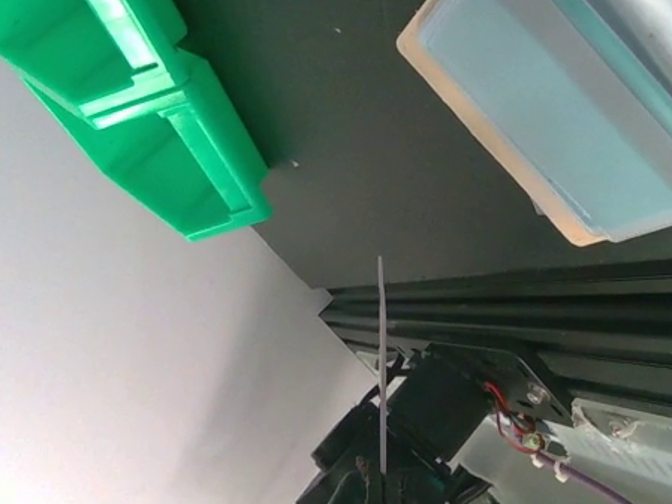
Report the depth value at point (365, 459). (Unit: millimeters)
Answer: 357 mm
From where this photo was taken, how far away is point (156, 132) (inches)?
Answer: 20 in
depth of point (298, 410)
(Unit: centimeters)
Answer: 71 cm
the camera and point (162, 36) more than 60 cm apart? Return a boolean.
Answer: False
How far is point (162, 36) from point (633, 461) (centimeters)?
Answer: 37 cm
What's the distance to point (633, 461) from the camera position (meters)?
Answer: 0.34 m
